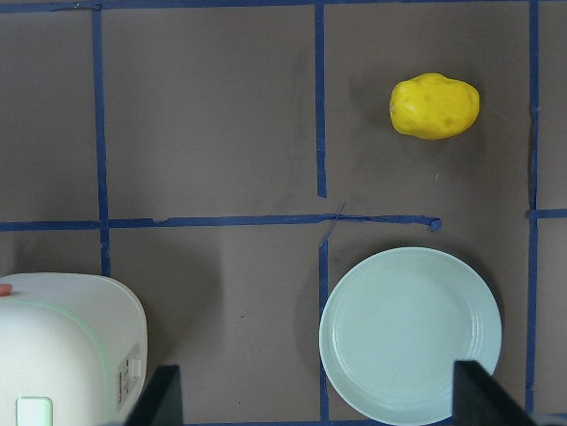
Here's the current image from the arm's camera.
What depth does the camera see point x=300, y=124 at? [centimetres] I'd say 49.3 centimetres.
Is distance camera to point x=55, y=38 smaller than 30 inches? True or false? True
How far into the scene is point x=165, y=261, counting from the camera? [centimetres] The depth is 50.5 centimetres.
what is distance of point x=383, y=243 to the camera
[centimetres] It's about 50.5 centimetres away.
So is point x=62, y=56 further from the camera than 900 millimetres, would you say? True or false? False
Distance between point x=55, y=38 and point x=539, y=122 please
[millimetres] Estimated: 543 millimetres.
